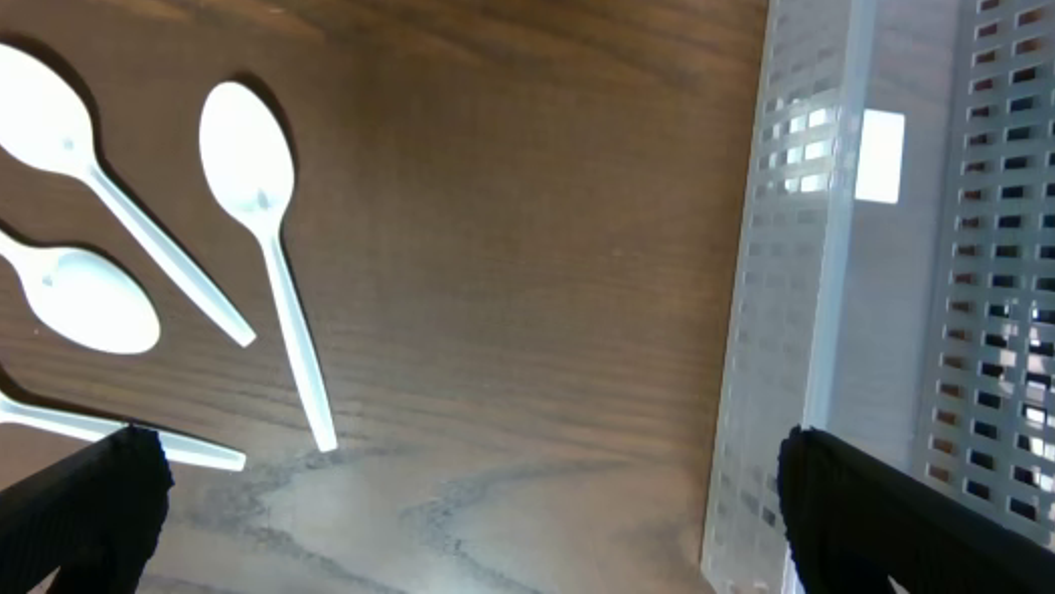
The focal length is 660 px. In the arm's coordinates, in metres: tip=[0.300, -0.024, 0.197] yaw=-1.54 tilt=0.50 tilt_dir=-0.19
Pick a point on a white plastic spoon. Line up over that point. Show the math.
White plastic spoon: pixel (29, 109)
Going straight down, the gripper lands at: (409, 321)
Gap right in the image ~ -0.165 m
Gap up in the image ~ 0.092 m
Image right, in the arm's axes = (cos(yaw), sin(yaw)) = (cos(-1.54), sin(-1.54)) = (0.031, -1.000)
Image up, in the arm's axes = (-sin(yaw), cos(yaw)) = (1.000, 0.031)
Move = gap right * image right + gap up * image up = -0.165 * (0.031, -1.000) + 0.092 * (1.000, 0.031) = (0.087, 0.168) m
New position = tip + move = (0.300, -0.024) + (0.087, 0.168) = (0.387, 0.144) m
Length of the move = sqrt(0.087**2 + 0.168**2) = 0.189 m
Lined up to begin with (within 0.02 m)? 0.189 >= 0.02, so no
